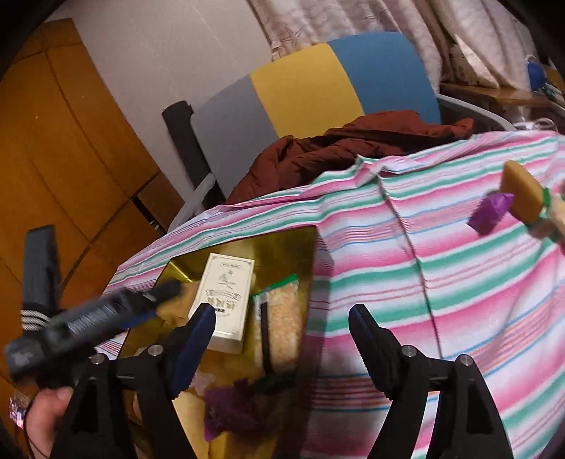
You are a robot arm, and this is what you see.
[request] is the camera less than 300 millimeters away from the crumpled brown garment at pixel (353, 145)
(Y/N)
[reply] N
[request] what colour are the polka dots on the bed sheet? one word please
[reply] striped
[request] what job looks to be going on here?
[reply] sorting items with a bin
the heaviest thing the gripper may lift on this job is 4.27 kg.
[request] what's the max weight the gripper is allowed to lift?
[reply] the gripper can lift up to 4.27 kg.
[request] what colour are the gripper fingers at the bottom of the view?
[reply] black
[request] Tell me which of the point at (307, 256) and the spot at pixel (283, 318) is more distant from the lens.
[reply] the point at (307, 256)
